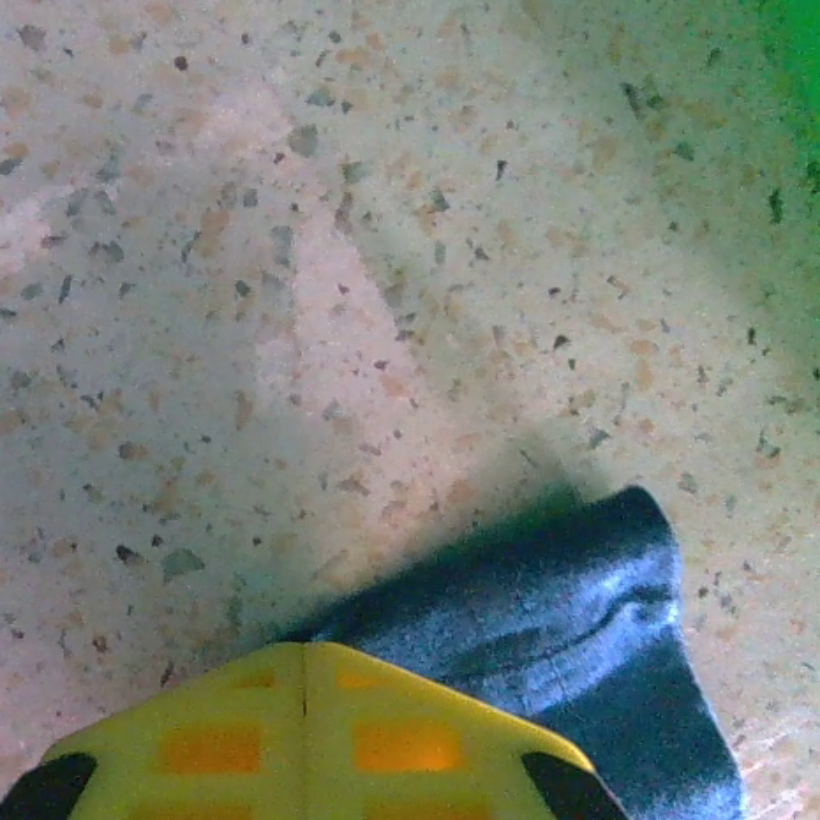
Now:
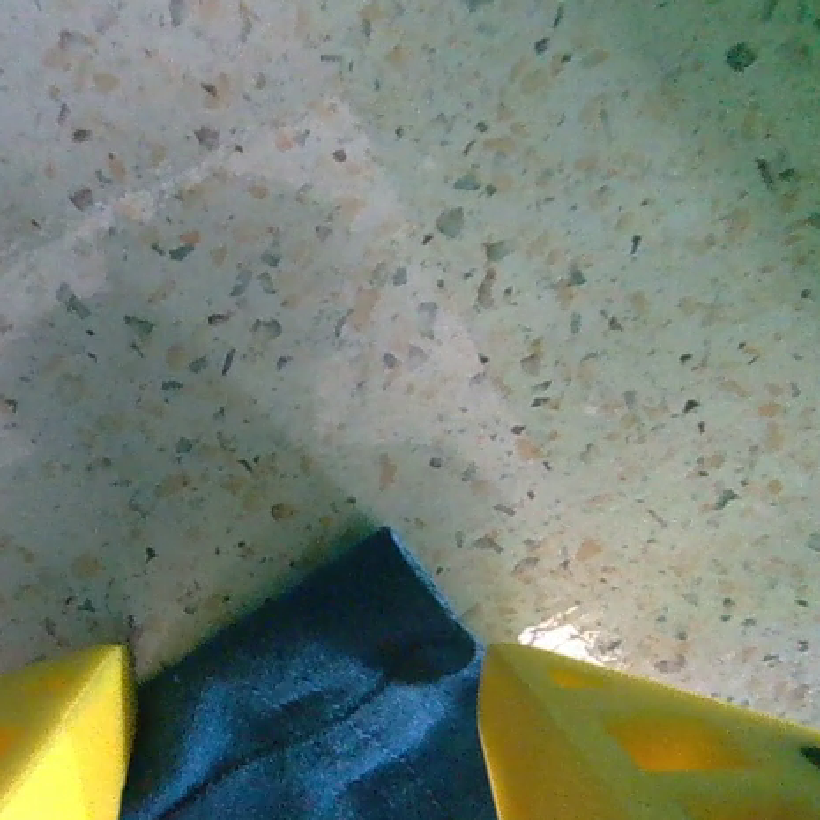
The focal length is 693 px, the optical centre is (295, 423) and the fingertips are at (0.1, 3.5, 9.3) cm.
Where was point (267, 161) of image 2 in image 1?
[99, 68]
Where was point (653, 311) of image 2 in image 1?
[520, 241]
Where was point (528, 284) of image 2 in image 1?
[388, 209]
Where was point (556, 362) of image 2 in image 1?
[420, 293]
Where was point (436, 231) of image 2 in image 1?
[288, 150]
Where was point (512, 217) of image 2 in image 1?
[369, 137]
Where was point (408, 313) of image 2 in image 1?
[260, 237]
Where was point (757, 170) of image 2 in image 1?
[624, 95]
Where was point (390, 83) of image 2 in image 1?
out of view
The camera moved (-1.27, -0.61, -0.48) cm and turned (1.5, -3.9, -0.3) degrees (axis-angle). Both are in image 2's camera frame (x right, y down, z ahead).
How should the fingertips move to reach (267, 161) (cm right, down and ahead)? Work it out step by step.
In image 1: (99, 68)
Lens distortion: small
Without the rotation = (99, 68) rotated by (-1.5, 3.9, 0.3) degrees = (153, 95)
Disparity in x = 153 - 267 = -114 px
Pixels from centre = 153 - 295 = -142 px
Depth = (focal length · move right - pixels from centre · move ahead) / disparity = (693 · (-1.27) - (-142) · (-0.48)) / (-114) = (-880.11 - 68.16) / (-114) = -948.27 / (-114) = 8.3 cm
Right of the camera = (x - centre x) · depth / focal length = (267 - 295) · 8.3 / 693 = -0.3 cm
Down from the camera = (y - centre y) · depth / focal length = (161 - 423) · 8.3 / 693 = -3.1 cm
From the fingertips = (right, down, depth) - fingertips = (-0.3, -3.1, 8.3) - (0.1, 3.5, 9.3) = (-0.4, -6.6, -1.0) cm
Between the fingers? no
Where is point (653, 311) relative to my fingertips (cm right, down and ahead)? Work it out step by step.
In image 1: (520, 241)
Lens distortion: small
Without the rotation = (520, 241) rotated by (-1.5, 3.9, 0.3) degrees = (573, 257)
Disparity in x = 573 - 653 = -80 px
Pixels from centre = 573 - 295 = 278 px
Depth = (focal length · move right - pixels from centre · move ahead) / disparity = (693 · (-1.27) - 278 · (-0.48)) / (-80) = (-880.11 - (-133.44)) / (-80) = -746.67 / (-80) = 9.3 cm
Right of the camera = (x - centre x) · depth / focal length = (653 - 295) · 9.3 / 693 = 4.8 cm
Down from the camera = (y - centre y) · depth / focal length = (311 - 423) · 9.3 / 693 = -1.5 cm
From the fingertips = (right, down, depth) - fingertips = (4.8, -1.5, 9.3) - (0.1, 3.5, 9.3) = (4.7, -5.0, 0.0) cm
Between the fingers? no
